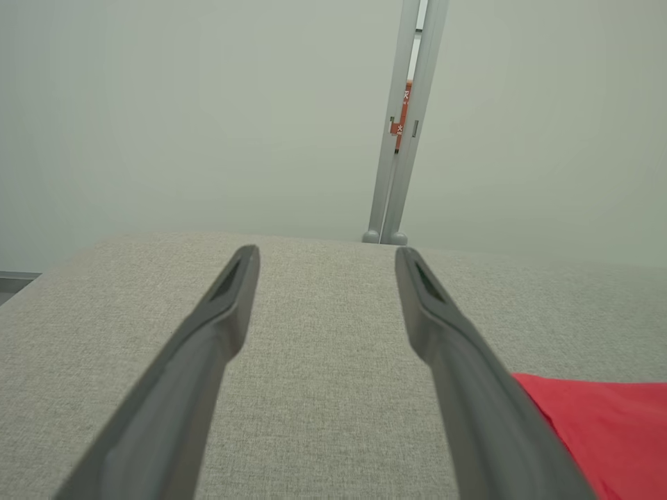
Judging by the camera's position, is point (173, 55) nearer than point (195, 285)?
No

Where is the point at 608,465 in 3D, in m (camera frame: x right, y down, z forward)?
(0.163, 0.128, 0.204)

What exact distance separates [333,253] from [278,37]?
458 millimetres

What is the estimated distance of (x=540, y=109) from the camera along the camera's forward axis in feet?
2.350

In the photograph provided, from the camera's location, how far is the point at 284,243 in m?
0.470

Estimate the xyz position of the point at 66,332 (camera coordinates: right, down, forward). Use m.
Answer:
(-0.236, 0.074, 0.285)

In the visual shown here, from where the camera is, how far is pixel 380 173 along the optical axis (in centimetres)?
76.7

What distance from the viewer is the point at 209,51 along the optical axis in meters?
0.624

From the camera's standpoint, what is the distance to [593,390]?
0.813 feet

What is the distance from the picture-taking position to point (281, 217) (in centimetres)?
80.0

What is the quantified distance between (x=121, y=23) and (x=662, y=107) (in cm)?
113.2

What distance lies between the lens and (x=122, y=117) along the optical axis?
0.665m

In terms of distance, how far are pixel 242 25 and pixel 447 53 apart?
1.308 feet

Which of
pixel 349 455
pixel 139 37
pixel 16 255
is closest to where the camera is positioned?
pixel 349 455

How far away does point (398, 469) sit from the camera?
21.6cm

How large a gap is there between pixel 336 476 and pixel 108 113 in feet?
2.539

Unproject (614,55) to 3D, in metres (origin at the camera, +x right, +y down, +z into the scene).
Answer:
(0.572, -0.394, 0.675)

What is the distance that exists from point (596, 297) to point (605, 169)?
21.50 inches

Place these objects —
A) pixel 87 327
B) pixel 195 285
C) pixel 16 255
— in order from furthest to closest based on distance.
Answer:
pixel 16 255
pixel 195 285
pixel 87 327

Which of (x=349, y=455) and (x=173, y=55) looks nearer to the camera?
(x=349, y=455)

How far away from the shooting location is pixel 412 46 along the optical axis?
0.649 metres

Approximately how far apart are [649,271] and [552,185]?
1.121 feet

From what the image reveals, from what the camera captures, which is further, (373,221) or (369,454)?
(373,221)
